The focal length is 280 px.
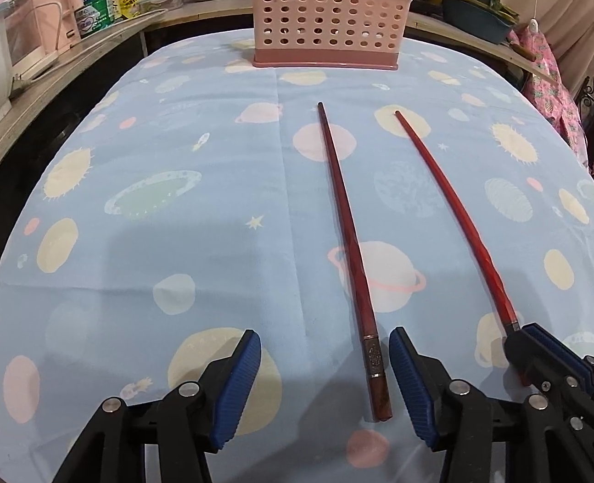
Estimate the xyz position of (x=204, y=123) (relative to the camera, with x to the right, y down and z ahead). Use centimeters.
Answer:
(-8.1, -10.2, 22.0)

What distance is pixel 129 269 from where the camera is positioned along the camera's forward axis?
0.471 feet

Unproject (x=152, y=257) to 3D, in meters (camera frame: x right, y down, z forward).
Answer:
(-0.084, 0.008, 0.148)

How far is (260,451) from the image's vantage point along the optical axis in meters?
0.095

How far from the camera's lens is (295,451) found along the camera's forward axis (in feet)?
0.313

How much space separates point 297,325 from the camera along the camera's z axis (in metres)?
0.128

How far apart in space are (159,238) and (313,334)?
10.4 cm

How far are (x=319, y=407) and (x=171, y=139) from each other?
8.65 inches

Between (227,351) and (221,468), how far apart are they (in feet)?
0.183

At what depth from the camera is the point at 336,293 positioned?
0.136m

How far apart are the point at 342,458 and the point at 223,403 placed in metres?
0.063

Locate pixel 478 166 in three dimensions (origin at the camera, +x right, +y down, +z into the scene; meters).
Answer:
(0.150, -0.066, 0.196)

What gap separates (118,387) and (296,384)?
3.60 inches

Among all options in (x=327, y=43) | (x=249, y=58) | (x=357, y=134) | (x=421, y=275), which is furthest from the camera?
(x=249, y=58)

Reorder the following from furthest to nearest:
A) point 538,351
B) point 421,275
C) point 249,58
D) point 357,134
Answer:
point 249,58 → point 357,134 → point 421,275 → point 538,351

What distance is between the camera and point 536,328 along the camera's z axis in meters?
0.106

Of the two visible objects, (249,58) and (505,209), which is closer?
(505,209)

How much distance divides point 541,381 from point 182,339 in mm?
175

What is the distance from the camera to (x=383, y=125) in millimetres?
219

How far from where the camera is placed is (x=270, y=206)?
0.547 ft

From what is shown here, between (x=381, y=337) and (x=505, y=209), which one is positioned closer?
(x=381, y=337)

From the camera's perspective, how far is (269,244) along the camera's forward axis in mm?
152

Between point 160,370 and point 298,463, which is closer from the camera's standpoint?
point 298,463
